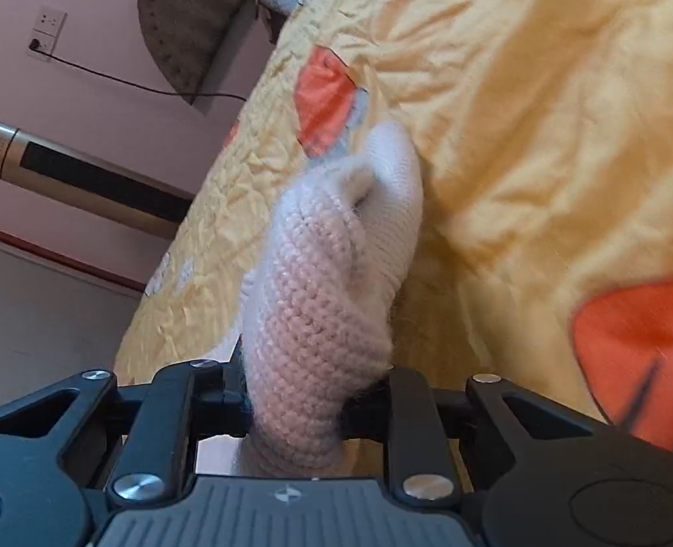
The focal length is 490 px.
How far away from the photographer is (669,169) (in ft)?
0.446

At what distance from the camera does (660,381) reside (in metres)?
0.124

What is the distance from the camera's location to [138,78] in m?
1.310

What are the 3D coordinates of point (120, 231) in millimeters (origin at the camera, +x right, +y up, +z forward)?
(-749, 137, 1593)

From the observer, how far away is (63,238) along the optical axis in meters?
1.547

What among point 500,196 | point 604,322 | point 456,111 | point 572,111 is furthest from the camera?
point 456,111

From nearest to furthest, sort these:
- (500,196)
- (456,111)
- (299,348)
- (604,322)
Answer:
1. (299,348)
2. (604,322)
3. (500,196)
4. (456,111)

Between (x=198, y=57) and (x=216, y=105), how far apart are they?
164 mm

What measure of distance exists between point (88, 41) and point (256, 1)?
1.727 feet

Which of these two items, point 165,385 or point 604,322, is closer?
point 165,385

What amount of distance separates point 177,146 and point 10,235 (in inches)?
28.25

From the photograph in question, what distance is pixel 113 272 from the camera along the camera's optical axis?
1677mm

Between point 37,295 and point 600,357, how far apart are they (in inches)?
64.69

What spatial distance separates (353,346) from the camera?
97mm

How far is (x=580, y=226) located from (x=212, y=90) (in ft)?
4.611

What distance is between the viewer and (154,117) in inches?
54.59

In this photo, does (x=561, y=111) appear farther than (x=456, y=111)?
No

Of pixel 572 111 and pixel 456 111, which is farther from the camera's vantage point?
pixel 456 111

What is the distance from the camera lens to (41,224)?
1495mm

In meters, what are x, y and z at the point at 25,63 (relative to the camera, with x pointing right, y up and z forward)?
(-0.941, 0.629, 1.181)

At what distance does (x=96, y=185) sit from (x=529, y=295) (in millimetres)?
1065

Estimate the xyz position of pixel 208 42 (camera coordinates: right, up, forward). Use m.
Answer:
(-0.365, 0.673, 1.291)

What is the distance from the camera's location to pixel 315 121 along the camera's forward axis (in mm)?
430
